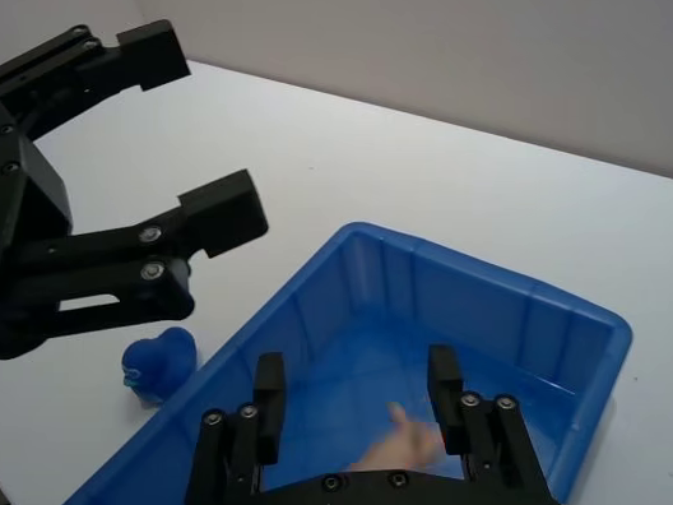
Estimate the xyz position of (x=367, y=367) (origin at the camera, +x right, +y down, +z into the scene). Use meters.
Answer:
(0.021, 0.076, 0.331)

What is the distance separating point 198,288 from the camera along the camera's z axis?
0.42 meters

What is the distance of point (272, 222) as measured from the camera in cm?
46.3

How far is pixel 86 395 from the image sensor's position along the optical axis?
35.5cm

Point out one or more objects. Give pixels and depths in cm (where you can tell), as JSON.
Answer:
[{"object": "box", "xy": [497, 281], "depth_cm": 28.3}, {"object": "pink doll", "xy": [400, 445]}]

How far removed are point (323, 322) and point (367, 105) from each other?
0.34 meters

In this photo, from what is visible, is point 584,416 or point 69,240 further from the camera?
point 584,416

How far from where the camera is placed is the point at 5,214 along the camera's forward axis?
0.394 feet

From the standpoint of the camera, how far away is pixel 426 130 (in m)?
0.54

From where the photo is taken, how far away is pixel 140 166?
1.861ft

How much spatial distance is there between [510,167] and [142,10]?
2.074 feet

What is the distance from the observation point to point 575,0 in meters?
0.40

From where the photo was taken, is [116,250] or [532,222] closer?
[116,250]

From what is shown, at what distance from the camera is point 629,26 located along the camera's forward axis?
15.19 inches

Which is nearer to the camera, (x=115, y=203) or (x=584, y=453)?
(x=584, y=453)

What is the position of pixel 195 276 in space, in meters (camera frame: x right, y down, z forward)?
(-0.119, 0.020, 0.426)

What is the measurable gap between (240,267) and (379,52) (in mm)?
296

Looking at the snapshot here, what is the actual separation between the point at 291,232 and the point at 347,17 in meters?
0.27
